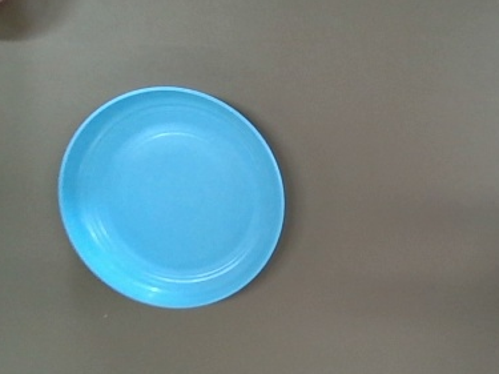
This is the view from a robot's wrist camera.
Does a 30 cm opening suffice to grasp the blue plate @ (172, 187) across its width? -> yes
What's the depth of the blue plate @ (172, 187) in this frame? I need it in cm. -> I'd estimate 46.7 cm.
